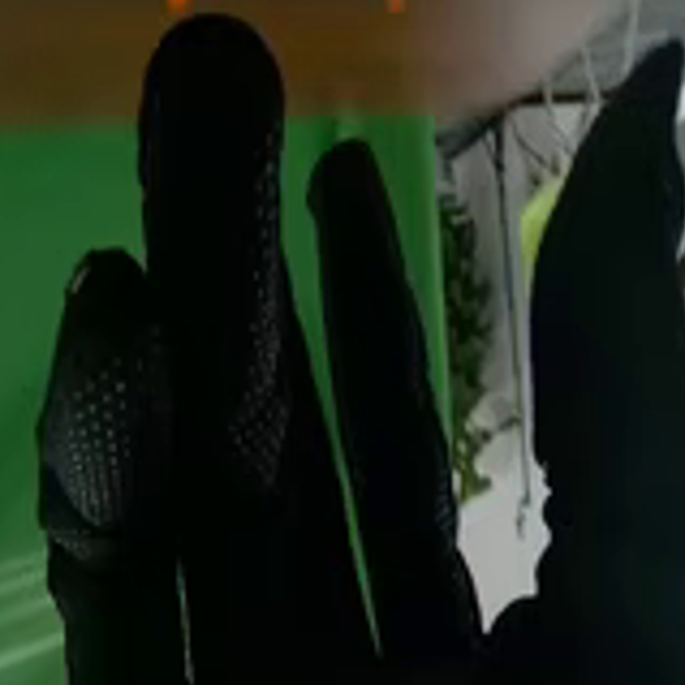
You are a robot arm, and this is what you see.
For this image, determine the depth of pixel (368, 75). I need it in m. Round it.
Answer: around 0.44 metres
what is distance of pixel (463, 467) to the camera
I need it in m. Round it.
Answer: around 3.01 metres
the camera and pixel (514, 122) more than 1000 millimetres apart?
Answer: yes
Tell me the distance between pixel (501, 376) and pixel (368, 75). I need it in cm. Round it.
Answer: around 258 centimetres
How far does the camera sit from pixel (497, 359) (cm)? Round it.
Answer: around 285 centimetres
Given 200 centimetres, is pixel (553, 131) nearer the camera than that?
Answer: no
